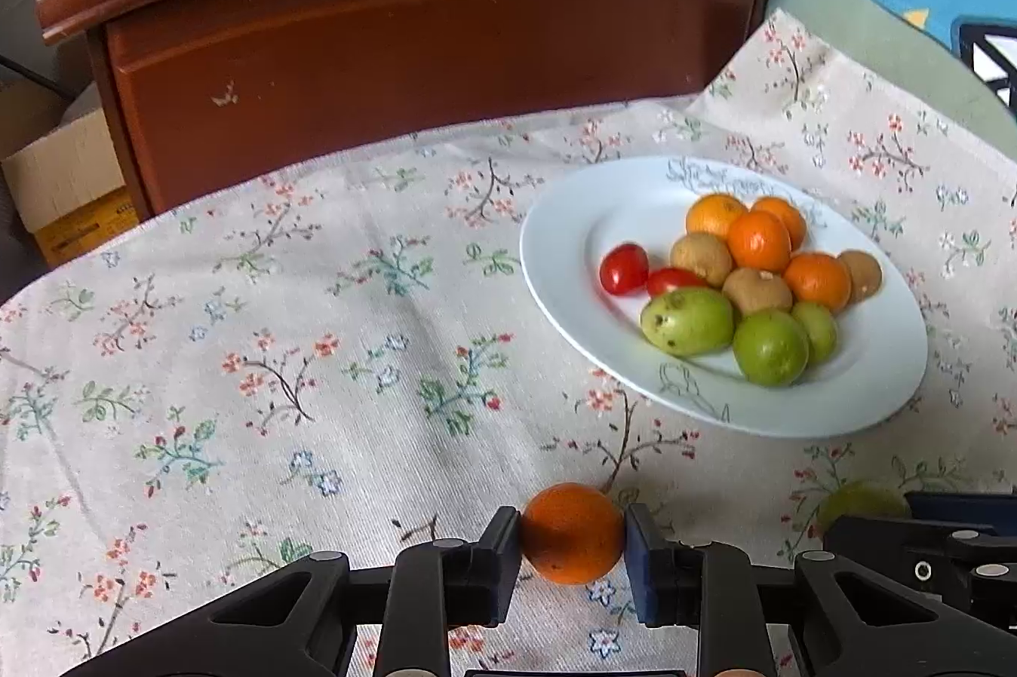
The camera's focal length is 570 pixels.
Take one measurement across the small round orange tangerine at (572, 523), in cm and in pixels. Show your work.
Physical span: about 2.8 cm
Edge pixels: (572, 483), (572, 585)
Apparent span = 585 - 483 = 102 px
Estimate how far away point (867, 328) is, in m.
0.251
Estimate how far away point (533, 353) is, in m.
0.228
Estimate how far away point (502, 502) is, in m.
0.182
